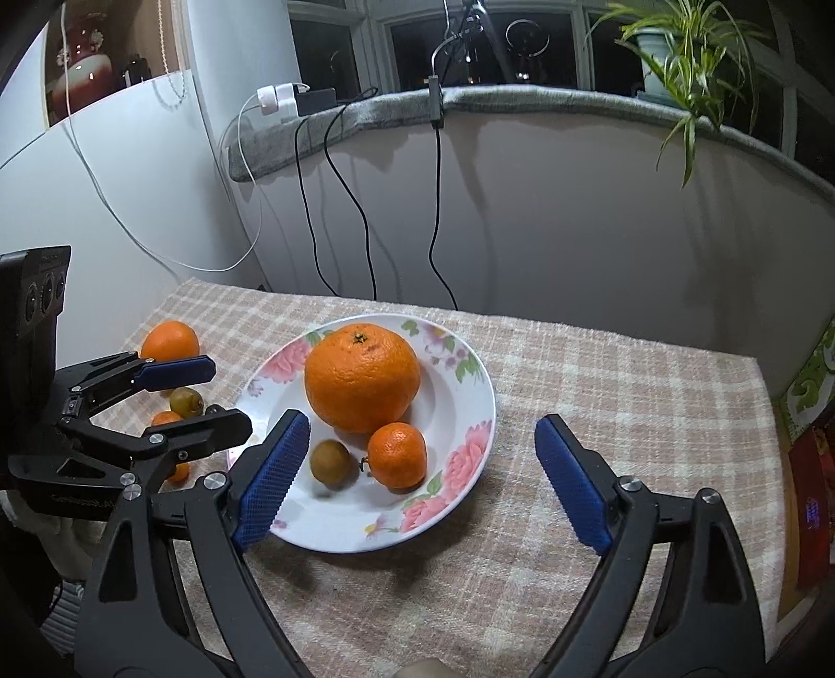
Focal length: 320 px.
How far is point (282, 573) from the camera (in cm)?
14.0
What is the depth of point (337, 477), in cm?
17.4
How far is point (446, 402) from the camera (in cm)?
20.7
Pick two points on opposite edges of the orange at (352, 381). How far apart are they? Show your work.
Real span ≈ 7.3 cm
Edges: (309, 402), (414, 352)
Span in the image = √((414 − 309)² + (402 − 352)²) = 116 px
